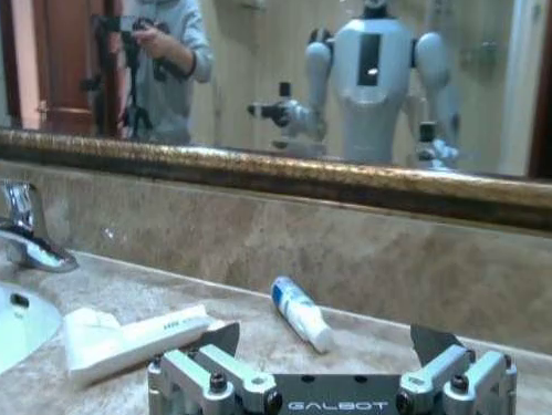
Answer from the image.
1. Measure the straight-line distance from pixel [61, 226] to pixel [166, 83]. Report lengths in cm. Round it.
111cm
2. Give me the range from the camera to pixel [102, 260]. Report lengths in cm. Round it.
73cm
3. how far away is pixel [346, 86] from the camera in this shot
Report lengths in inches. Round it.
51in
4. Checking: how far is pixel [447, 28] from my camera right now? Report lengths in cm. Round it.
247cm
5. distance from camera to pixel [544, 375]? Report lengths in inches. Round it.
17in
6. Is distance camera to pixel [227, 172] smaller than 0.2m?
no
